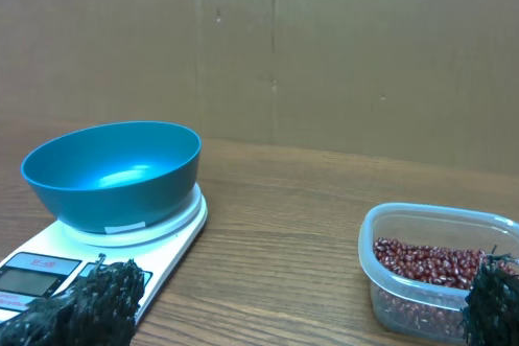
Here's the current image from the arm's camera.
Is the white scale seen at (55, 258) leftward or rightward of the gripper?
left

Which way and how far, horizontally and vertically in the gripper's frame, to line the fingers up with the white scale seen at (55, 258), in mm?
244 mm left and 152 mm down

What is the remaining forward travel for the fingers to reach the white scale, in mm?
178 mm

